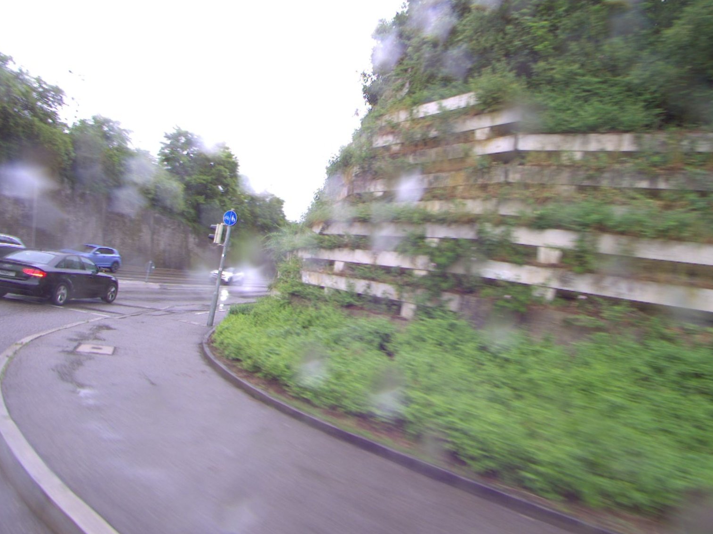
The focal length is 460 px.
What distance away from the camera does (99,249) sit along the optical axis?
2904cm

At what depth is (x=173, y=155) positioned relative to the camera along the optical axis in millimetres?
46886

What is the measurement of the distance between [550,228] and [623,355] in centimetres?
210

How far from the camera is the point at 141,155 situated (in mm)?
42000

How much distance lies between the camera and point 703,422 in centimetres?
452

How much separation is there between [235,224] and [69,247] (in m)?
24.1

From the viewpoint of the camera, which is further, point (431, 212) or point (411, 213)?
point (411, 213)

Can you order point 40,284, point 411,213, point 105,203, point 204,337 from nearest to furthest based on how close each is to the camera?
point 411,213
point 204,337
point 40,284
point 105,203

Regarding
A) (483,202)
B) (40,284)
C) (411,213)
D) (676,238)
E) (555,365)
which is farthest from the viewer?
(40,284)

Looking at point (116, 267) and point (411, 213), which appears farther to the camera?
point (116, 267)

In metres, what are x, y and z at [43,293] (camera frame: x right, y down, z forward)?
(-7.81, 0.64, 11.55)

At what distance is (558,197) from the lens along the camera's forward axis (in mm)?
7286

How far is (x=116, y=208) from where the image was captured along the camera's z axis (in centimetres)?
3615

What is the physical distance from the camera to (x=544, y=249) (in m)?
7.00

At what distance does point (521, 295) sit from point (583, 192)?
2.14m

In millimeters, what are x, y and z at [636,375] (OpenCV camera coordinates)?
(3184, 1194, 5258)

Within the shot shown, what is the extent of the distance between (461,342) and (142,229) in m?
38.3

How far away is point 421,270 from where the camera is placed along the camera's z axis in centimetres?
821

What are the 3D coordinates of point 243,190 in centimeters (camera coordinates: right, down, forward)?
(-1505, -985, 6210)

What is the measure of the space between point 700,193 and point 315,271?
7.02m

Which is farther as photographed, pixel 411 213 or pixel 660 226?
pixel 411 213

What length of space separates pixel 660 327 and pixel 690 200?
1871 mm

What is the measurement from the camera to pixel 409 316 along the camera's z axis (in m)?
7.99
